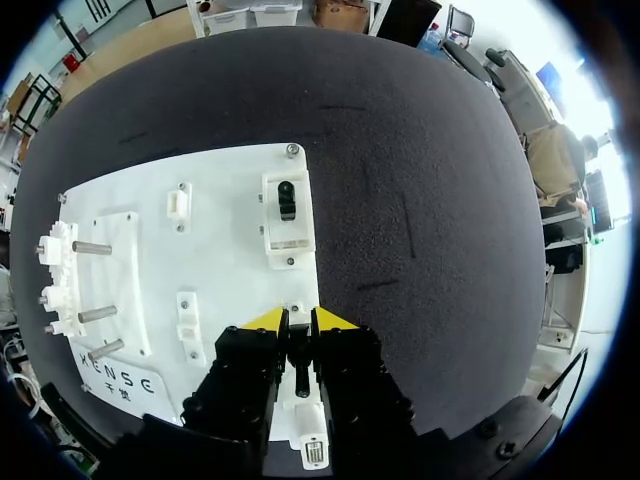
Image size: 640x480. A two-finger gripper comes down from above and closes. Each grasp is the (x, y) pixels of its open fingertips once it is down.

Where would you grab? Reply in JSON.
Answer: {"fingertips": [[162, 208], [201, 206]]}

